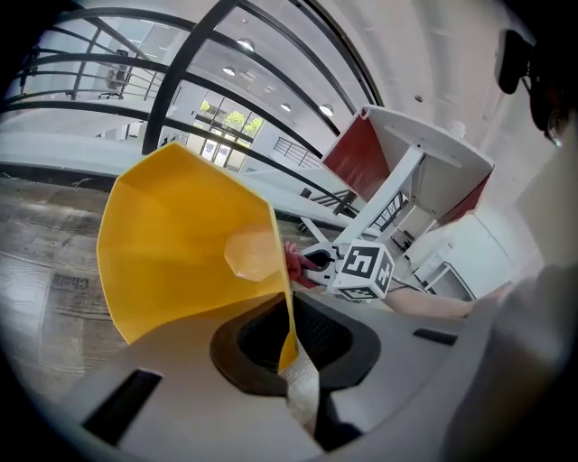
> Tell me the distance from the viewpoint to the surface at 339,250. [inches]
9.2
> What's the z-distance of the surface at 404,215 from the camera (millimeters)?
1134
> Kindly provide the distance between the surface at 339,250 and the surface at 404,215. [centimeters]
140.6
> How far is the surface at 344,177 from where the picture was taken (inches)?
31.2
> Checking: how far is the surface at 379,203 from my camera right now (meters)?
0.531
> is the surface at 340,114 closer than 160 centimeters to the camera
No.
